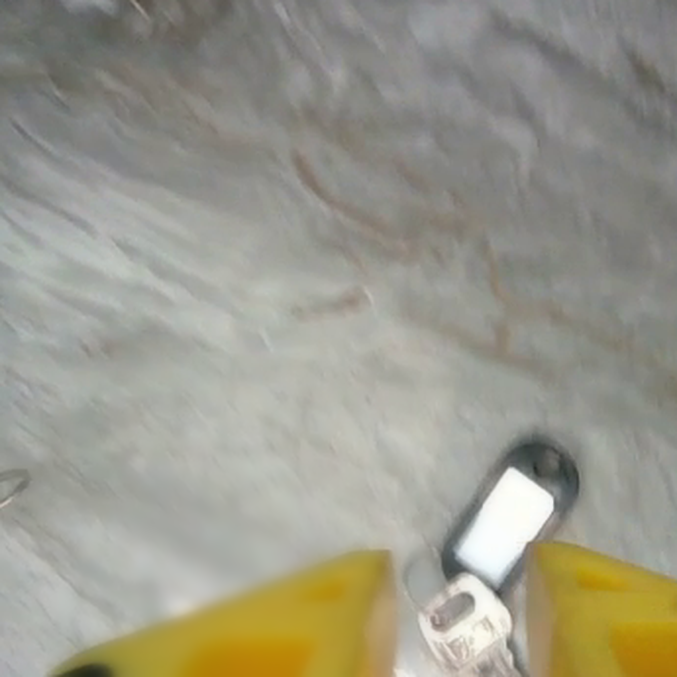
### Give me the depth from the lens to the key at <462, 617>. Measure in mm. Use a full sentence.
The camera's distance to the key at <462, 617> comes out to 206 mm.

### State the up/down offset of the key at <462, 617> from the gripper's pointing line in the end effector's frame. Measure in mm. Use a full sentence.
The up/down offset of the key at <462, 617> from the tool axis, in the gripper's frame, is 95 mm down.

